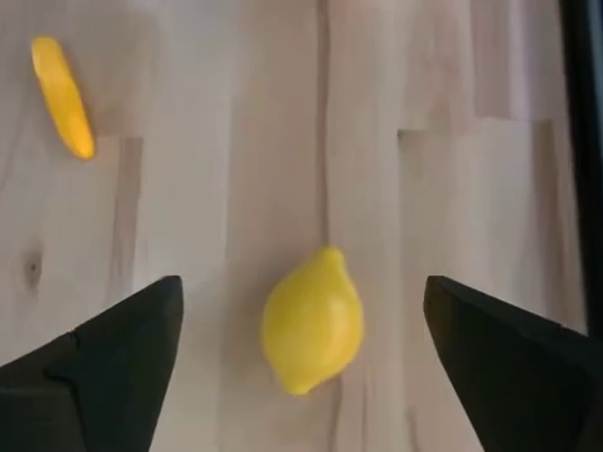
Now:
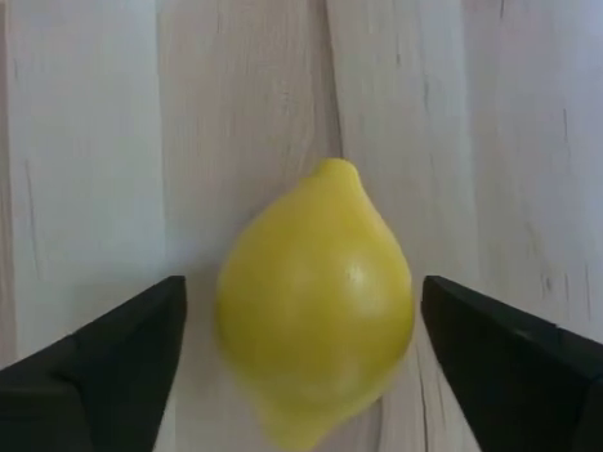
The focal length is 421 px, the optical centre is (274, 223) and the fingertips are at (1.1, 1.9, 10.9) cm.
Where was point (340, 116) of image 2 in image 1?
[330, 218]
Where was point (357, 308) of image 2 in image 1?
[335, 328]
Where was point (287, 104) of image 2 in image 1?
[300, 206]
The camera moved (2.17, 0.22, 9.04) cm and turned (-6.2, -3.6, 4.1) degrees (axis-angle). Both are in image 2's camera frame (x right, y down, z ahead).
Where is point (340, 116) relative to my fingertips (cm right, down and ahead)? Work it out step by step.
Same point in image 1: (330, 218)
Lens distortion: small
With the camera's turn undone = (330, 218) rotated by (6.2, 3.6, -4.1) degrees = (356, 167)
Disparity in y = 167 − 116 = 51 px
Pixels from centre = 167 − 223 = -56 px
Depth = (focal length × move down − pixels from centre × move ahead) ÷ disparity = (421 × 0.22 − (-56) × 9.04) ÷ 51 = (92.62 − (-506.24)) ÷ 51 = 598.86 ÷ 51 = 11.7 cm
Right of the camera = (x − centre x) × depth ÷ focal length = (340 − 274) × 11.7 ÷ 421 = 1.8 cm
Down from the camera = (y − centre y) × depth ÷ focal length = (116 − 223) × 11.7 ÷ 421 = -3.0 cm
Offset = (right, down, depth) − fingertips = (1.8, -3.0, 11.7) − (1.1, 1.9, 10.9) = (0.7, -4.9, 0.8) cm
Between the fingers? no
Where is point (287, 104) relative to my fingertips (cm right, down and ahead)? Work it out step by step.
Same point in image 1: (300, 206)
Lens distortion: small
With the camera's turn undone = (300, 206) rotated by (6.2, 3.6, -4.1) degrees = (324, 157)
Disparity in y = 157 − 104 = 53 px
Pixels from centre = 157 − 223 = -66 px
Depth = (focal length × move down − pixels from centre × move ahead) ÷ disparity = (421 × 0.22 − (-66) × 9.04) ÷ 53 = (92.62 − (-596.64)) ÷ 53 = 689.26 ÷ 53 = 13.0 cm
Right of the camera = (x − centre x) × depth ÷ focal length = (287 − 274) × 13.0 ÷ 421 = 0.4 cm
Down from the camera = (y − centre y) × depth ÷ focal length = (104 − 223) × 13.0 ÷ 421 = -3.7 cm
Offset = (right, down, depth) − fingertips = (0.4, -3.7, 13.0) − (1.1, 1.9, 10.9) = (-0.7, -5.6, 2.1) cm
Between the fingers? no
